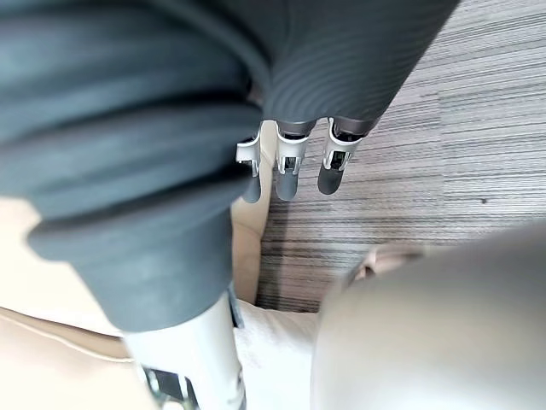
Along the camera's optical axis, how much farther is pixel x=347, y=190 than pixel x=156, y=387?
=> roughly 21.0 inches
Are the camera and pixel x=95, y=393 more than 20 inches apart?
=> no
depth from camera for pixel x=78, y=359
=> roughly 11.6 inches
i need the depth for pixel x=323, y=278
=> roughly 22.4 inches
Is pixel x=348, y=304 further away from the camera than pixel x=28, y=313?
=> no
